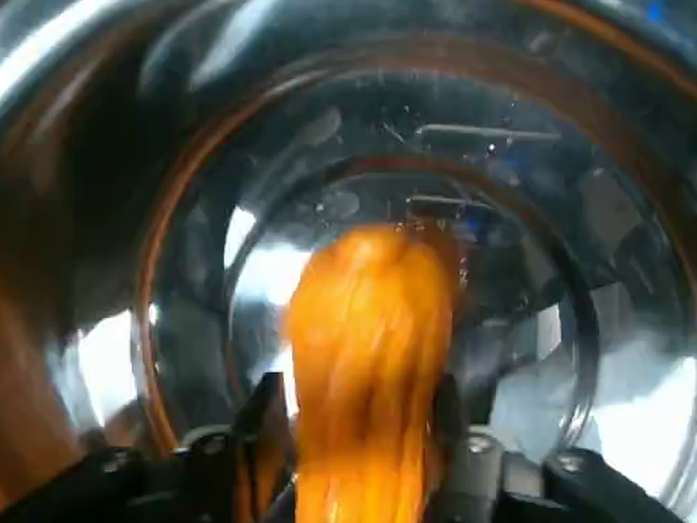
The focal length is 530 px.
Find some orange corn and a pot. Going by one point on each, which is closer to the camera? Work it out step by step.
Orange corn: pixel (360, 332), depth ≈ 12.9 cm
Pot: pixel (605, 88), depth ≈ 17.3 cm
Comparison: 12.9 < 17.3
Answer: orange corn
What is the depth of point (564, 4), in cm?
15.1
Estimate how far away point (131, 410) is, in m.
0.20
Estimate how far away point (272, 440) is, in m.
0.13
